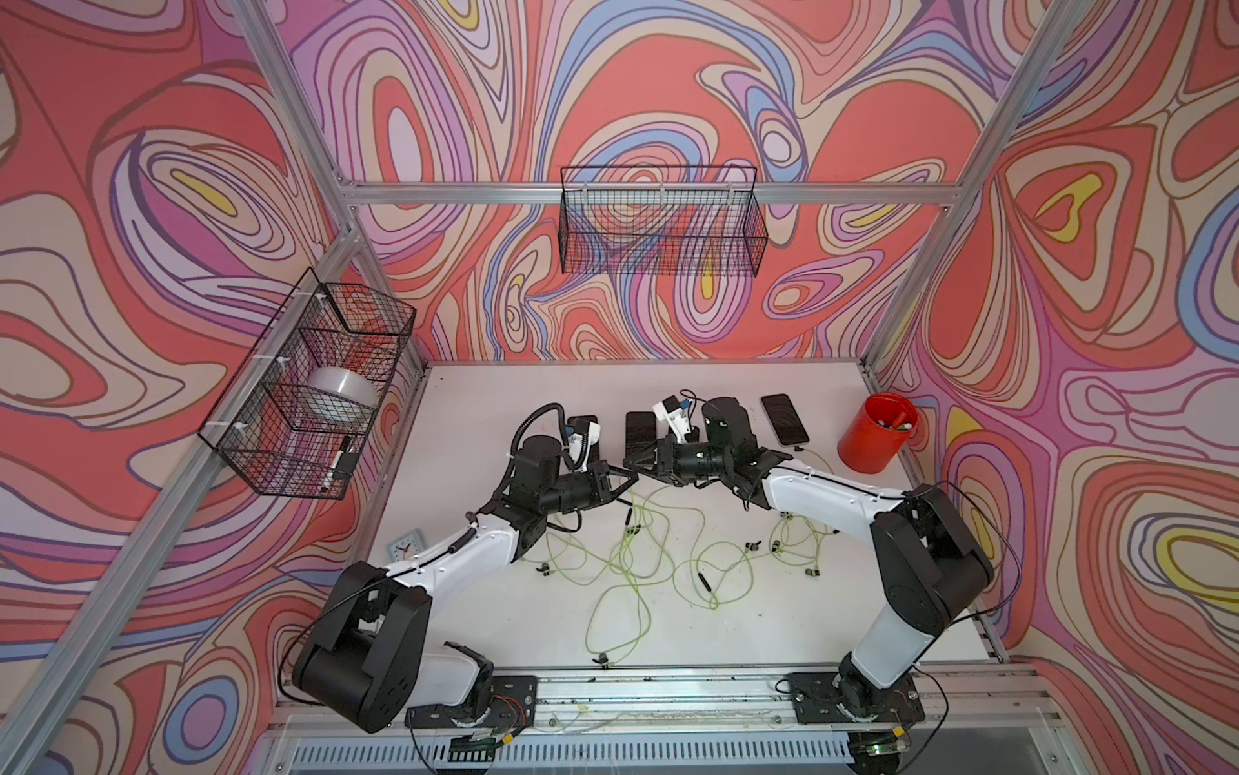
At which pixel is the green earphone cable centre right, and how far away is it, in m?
(696, 558), 0.899 m
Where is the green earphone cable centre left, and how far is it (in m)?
(613, 660), 0.795 m
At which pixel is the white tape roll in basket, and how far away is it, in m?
(347, 383), 0.753 m
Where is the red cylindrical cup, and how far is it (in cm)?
(884, 422), 101.3 cm
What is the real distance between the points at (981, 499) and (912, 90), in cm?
73.4
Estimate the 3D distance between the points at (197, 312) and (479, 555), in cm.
49.5
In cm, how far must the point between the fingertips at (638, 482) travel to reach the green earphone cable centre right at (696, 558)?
21.2
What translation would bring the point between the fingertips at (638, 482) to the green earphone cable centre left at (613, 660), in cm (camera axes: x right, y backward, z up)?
-4.3, 1.9, -29.5
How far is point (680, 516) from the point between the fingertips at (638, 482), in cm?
19.1
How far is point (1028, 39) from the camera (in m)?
0.74
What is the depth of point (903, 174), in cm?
90.8
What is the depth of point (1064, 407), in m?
0.71
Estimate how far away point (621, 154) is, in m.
0.89
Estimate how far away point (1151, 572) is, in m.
0.60
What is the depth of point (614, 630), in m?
0.83
